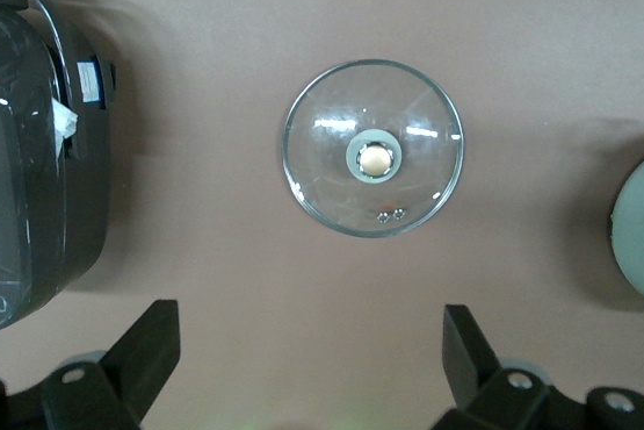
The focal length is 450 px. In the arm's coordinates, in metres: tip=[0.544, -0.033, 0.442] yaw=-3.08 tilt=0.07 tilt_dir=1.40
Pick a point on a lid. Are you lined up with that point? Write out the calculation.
Lid: at (374, 136)
Going straight down, the gripper lands at: (338, 152)
Offset right in the image ≈ 0.047 m
Offset up in the image ≈ 0.024 m
Image right, in the arm's axes = (cos(yaw), sin(yaw)) = (cos(-3.08), sin(-3.08)) = (-0.998, -0.062)
Image up, in the arm's axes = (-sin(yaw), cos(yaw)) = (0.062, -0.998)
Move = offset right × image right + offset up × image up = 0.047 × (-0.998, -0.062) + 0.024 × (0.062, -0.998) = (-0.045, -0.027) m
New position = tip + move = (0.544, -0.033) + (-0.045, -0.027) = (0.499, -0.060) m
Distance to move = √((-0.045)² + (-0.027)²) = 0.052 m
Lined up (within 0.02 m)? 0.052 ≥ 0.02, so no
